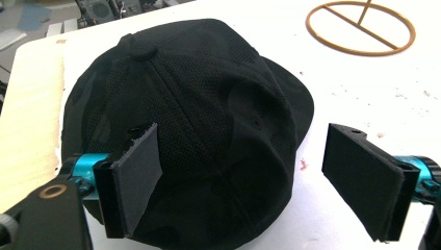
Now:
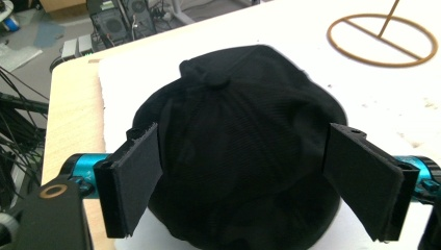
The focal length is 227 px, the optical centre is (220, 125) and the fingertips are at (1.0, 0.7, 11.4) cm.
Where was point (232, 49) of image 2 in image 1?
[181, 22]
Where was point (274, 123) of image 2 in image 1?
[201, 99]
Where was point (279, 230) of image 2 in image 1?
[215, 219]
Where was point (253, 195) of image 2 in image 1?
[177, 179]
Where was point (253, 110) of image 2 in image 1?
[177, 84]
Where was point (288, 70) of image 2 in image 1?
[231, 44]
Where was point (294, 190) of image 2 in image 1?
[230, 175]
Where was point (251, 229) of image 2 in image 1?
[181, 217]
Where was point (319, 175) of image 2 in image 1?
[260, 161]
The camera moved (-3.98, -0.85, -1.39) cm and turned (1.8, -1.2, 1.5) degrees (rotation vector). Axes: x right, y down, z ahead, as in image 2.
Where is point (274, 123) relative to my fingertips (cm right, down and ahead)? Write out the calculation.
Same point in image 1: (201, 99)
Lens distortion: small
Without the rotation = (201, 99) rotated by (-1.8, 1.2, -1.5) degrees = (205, 107)
Disparity in x = 205 - 274 = -69 px
Pixels from centre = 205 - 220 = -15 px
Depth = (focal length · move right - pixels from centre · move ahead) / disparity = (227 · (-3.98) - (-15) · (-1.39)) / (-69) = (-903.46 - 20.85) / (-69) = -924.31 / (-69) = 13.4 cm
Right of the camera = (x - centre x) · depth / focal length = (274 - 220) · 13.4 / 227 = 3.2 cm
Down from the camera = (y - centre y) · depth / focal length = (123 - 125) · 13.4 / 227 = -0.1 cm
From the fingertips = (right, down, depth) - fingertips = (3.2, -0.1, 13.4) - (1.0, 0.7, 11.4) = (2.2, -0.8, 2.0) cm
Would the fingertips close on that exact spot? no
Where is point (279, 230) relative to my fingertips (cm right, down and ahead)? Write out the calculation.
Same point in image 1: (215, 219)
Lens distortion: small
Without the rotation = (215, 219) rotated by (-1.8, 1.2, -1.5) degrees = (222, 227)
Disparity in x = 222 - 279 = -57 px
Pixels from centre = 222 - 220 = 2 px
Depth = (focal length · move right - pixels from centre · move ahead) / disparity = (227 · (-3.98) - 2 · (-1.39)) / (-57) = (-903.46 - (-2.78)) / (-57) = -900.68 / (-57) = 15.8 cm
Right of the camera = (x - centre x) · depth / focal length = (279 - 220) · 15.8 / 227 = 4.1 cm
Down from the camera = (y - centre y) · depth / focal length = (230 - 125) · 15.8 / 227 = 7.3 cm
From the fingertips = (right, down, depth) - fingertips = (4.1, 7.3, 15.8) - (1.0, 0.7, 11.4) = (3.1, 6.6, 4.4) cm
Would the fingertips close on that exact spot? no
